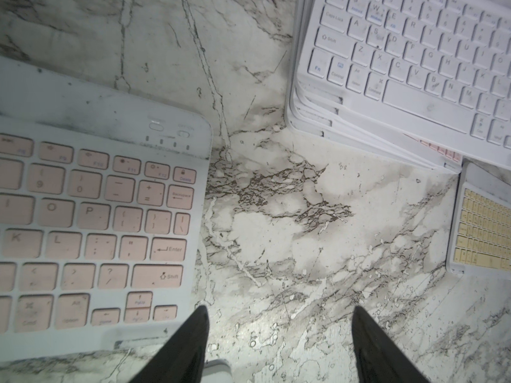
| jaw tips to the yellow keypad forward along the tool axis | 22.3 cm |
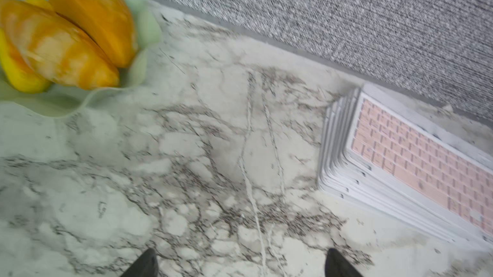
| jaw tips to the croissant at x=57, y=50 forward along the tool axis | 17.2 cm |
